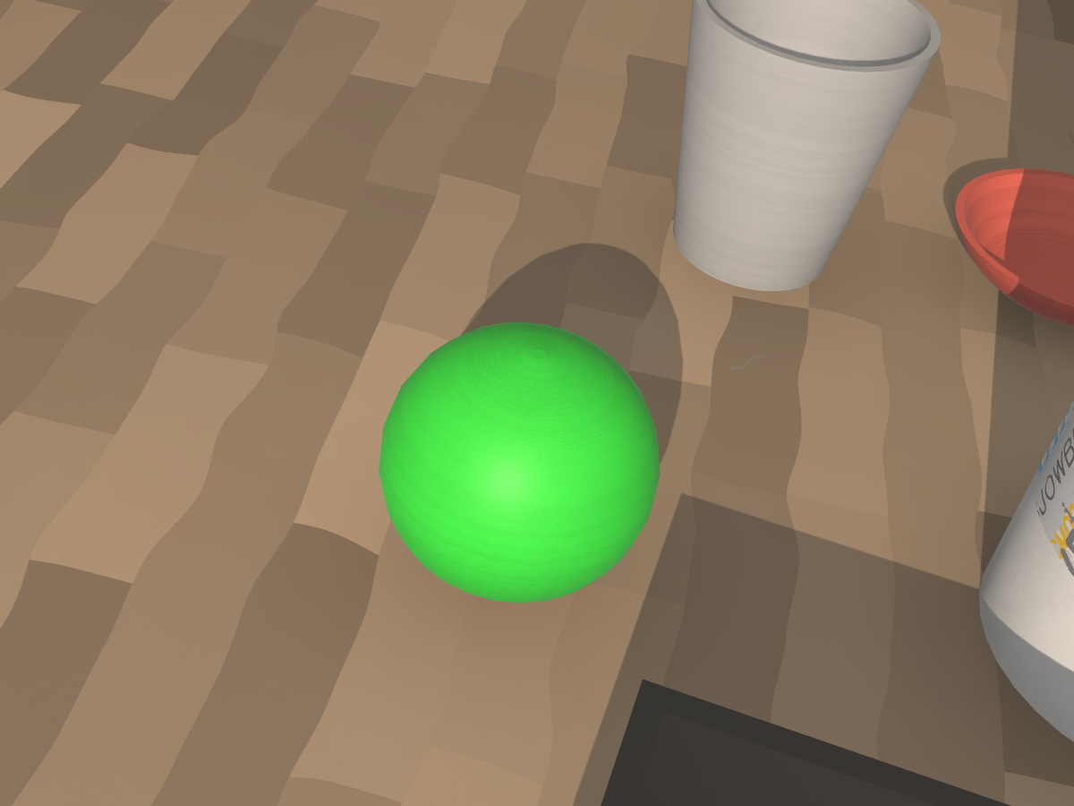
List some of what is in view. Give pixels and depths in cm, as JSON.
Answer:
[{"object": "ball", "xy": [519, 462], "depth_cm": 30.2}]

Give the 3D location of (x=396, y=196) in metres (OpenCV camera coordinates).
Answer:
(-0.047, -0.069, 0.473)

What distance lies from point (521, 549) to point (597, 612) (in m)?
0.05

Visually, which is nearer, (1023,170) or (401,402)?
(401,402)

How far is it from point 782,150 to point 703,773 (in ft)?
0.70

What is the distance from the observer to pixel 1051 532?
33.0 cm

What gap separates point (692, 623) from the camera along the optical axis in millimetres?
349

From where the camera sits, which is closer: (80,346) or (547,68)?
(80,346)

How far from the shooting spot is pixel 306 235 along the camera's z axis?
0.45 m

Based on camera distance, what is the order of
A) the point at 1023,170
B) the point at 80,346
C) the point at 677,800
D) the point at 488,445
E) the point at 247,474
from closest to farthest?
the point at 677,800, the point at 488,445, the point at 247,474, the point at 80,346, the point at 1023,170

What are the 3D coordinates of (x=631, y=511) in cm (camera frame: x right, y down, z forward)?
(2.1, 2.5, 31.7)

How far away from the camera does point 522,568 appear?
1.020ft

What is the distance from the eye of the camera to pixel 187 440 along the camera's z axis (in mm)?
373

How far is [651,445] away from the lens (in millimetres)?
323

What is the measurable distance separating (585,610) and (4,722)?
136 mm

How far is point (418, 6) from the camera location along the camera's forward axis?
57.9 centimetres

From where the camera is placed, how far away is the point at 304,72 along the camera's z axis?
1.725ft

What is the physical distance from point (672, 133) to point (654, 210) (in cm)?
5.5
